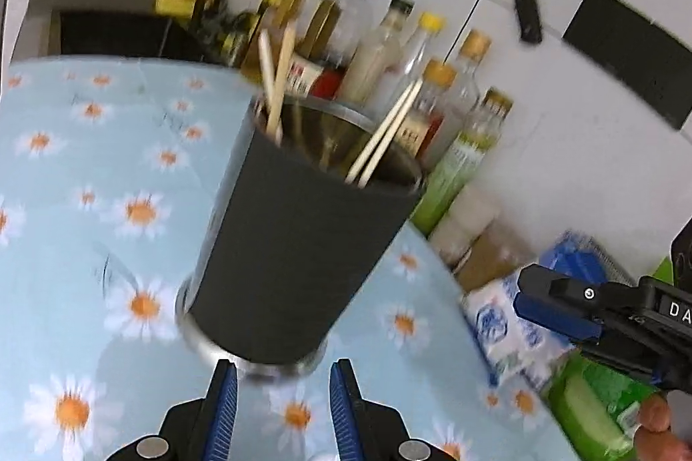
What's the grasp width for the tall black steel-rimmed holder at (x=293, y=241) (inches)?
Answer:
3.8 in
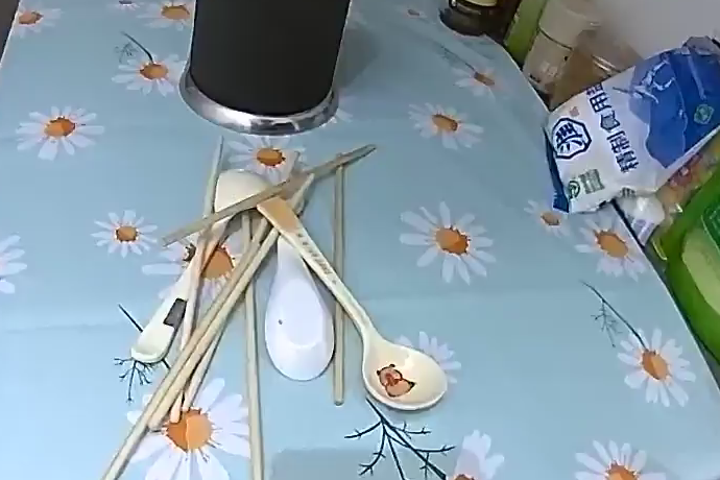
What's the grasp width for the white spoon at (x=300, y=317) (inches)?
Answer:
1.3 in
